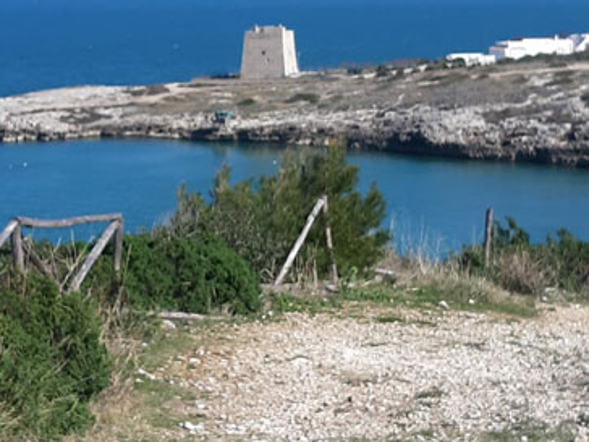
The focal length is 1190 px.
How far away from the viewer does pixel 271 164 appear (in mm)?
55187

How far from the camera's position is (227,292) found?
1212 centimetres

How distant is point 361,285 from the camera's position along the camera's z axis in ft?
46.9

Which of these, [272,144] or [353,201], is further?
[272,144]

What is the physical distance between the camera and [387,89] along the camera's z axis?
231 ft

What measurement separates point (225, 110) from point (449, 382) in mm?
58677

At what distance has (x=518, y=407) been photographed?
8.96 m

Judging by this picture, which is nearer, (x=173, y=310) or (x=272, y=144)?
(x=173, y=310)

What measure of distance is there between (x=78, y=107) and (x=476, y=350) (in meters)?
62.4

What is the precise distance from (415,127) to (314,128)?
17.8 feet

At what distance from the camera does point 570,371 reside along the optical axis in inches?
400

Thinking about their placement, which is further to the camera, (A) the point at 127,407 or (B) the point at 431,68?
(B) the point at 431,68

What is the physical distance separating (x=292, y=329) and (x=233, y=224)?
283 cm

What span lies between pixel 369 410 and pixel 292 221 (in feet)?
22.6

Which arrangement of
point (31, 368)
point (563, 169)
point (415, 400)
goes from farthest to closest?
point (563, 169), point (415, 400), point (31, 368)

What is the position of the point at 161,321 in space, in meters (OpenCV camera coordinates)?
(-1.23, 0.92, 11.02)

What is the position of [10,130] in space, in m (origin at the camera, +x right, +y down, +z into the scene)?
(-15.66, -4.99, 65.17)

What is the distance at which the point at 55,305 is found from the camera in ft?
27.2

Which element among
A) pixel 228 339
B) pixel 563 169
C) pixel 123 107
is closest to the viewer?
pixel 228 339

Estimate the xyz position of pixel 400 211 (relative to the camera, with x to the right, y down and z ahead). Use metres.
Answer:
(3.65, -0.35, 41.14)

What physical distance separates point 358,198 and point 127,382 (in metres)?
8.50

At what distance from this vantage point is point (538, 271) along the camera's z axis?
52.5 feet

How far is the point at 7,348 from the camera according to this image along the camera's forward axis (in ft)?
24.9
